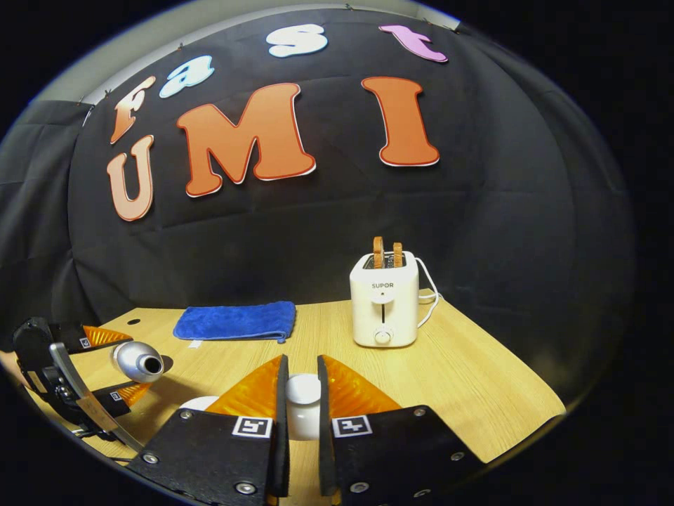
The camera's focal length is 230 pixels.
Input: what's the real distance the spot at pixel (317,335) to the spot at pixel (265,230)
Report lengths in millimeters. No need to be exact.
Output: About 308 mm
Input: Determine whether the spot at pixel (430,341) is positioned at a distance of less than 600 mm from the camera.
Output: Yes
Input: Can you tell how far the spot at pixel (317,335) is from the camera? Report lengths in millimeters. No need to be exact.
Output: About 445 mm
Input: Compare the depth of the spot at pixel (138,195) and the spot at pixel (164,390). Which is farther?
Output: The spot at pixel (138,195)
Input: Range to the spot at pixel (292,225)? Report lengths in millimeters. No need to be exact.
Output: About 524 mm
